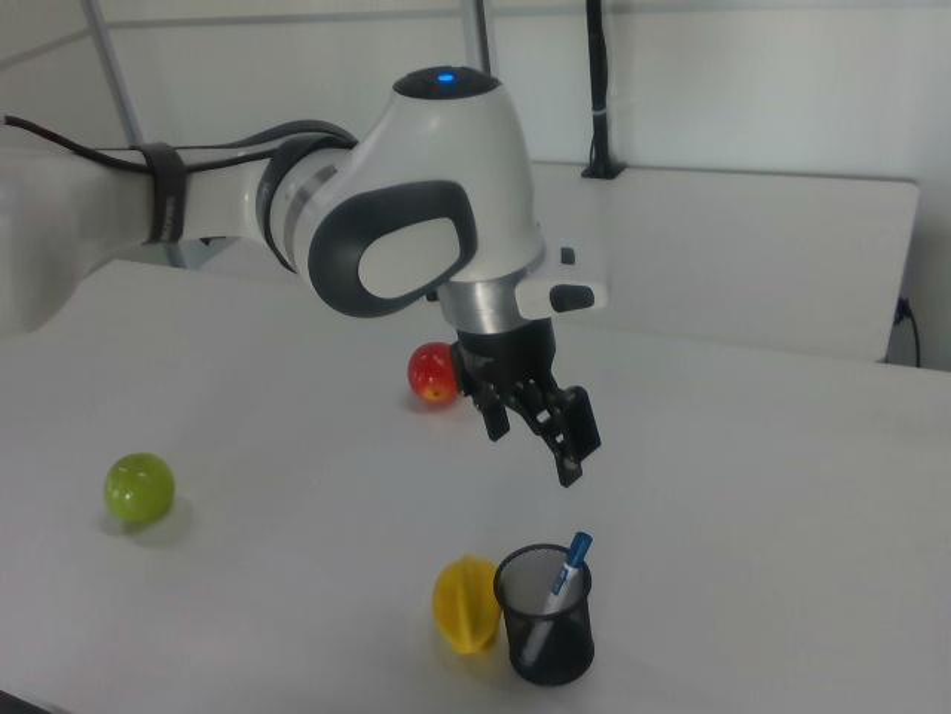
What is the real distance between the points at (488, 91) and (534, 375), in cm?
22.4
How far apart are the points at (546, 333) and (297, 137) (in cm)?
23.1
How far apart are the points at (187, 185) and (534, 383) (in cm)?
29.0
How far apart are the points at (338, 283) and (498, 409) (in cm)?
28.1
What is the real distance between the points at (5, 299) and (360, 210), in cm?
20.1
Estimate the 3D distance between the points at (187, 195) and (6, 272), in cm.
17.0
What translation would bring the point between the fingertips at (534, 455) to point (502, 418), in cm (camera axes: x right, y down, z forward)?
-2.7, -3.1, 2.3
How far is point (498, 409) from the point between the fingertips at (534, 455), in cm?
5.2
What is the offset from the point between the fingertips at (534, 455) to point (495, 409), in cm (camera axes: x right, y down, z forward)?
-3.4, -4.0, 1.2
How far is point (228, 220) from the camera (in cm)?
63.3
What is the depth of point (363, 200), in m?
0.552
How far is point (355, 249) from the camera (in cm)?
55.0
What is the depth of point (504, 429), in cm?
82.1
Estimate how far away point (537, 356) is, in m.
0.687
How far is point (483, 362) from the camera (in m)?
0.685
